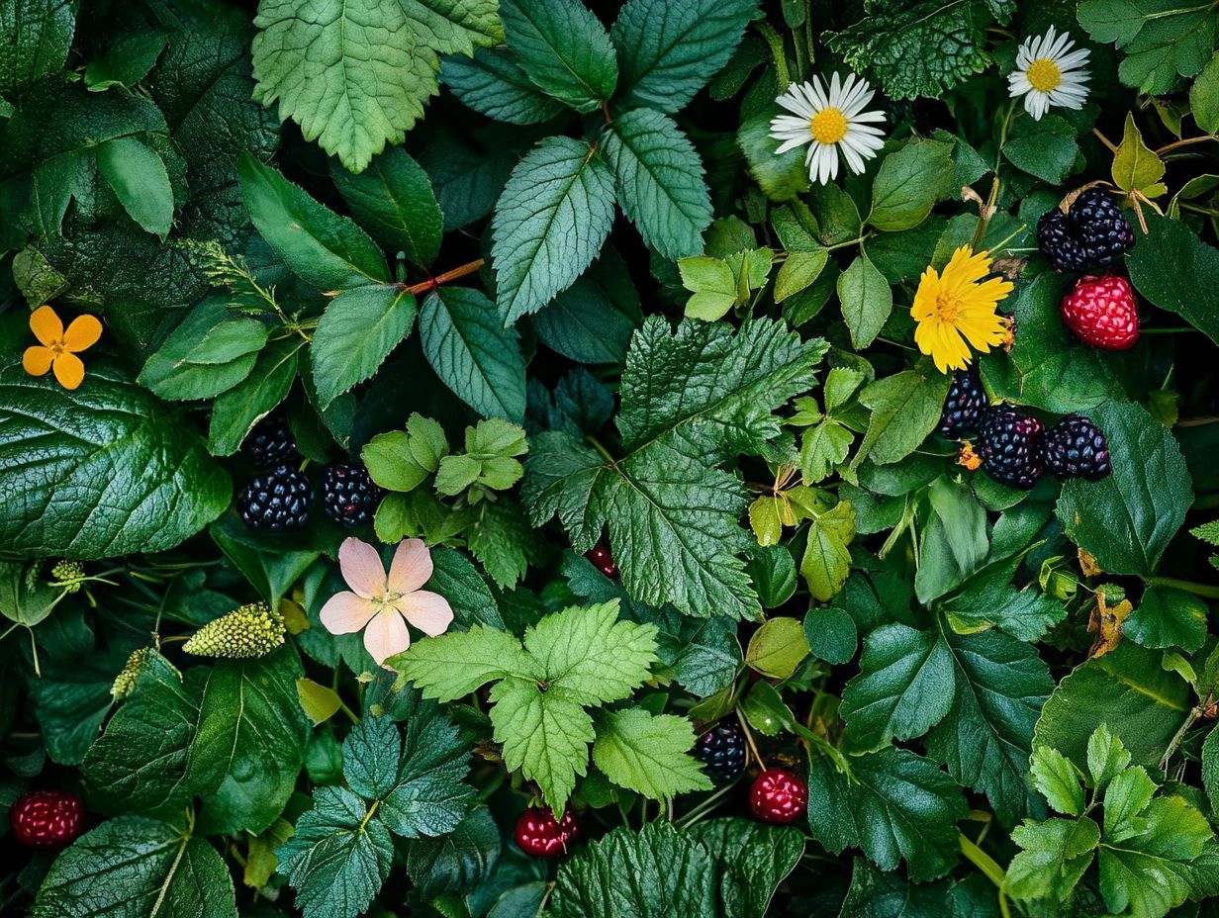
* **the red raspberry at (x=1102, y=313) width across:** 1.9cm
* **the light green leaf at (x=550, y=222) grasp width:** 2.4cm
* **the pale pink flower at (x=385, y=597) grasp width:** 2.9cm
